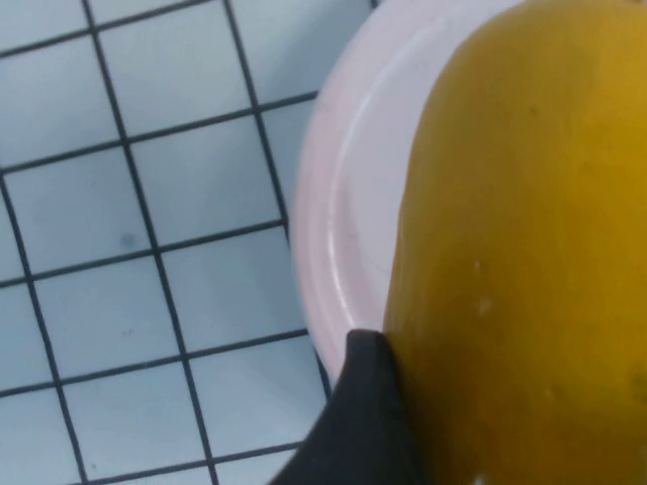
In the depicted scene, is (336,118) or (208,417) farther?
(208,417)

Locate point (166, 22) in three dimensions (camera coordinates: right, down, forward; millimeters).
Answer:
(-54, -81, 218)

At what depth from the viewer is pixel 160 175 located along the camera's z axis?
22.2cm

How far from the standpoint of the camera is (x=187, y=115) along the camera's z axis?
22.0 centimetres

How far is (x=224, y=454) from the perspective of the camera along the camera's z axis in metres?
0.23

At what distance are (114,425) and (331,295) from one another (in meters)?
0.10

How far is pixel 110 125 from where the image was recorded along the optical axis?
8.77 inches

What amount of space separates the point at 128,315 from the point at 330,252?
8.0 cm

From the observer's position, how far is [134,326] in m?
0.23

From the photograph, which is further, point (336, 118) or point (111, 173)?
point (111, 173)

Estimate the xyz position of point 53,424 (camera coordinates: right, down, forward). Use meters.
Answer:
(-0.101, 0.066, 0.233)

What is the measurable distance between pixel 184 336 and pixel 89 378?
0.04 m

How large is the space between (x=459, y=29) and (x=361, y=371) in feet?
0.47

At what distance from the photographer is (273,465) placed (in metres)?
0.23

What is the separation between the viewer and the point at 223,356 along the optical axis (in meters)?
0.22

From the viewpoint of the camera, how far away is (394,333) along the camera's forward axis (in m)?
0.11

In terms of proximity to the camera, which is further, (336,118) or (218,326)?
(218,326)

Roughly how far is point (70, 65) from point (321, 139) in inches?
3.89

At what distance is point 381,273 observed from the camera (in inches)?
8.42

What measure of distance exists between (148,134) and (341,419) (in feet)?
0.54

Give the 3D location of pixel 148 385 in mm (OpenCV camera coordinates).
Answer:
(-64, 50, 228)
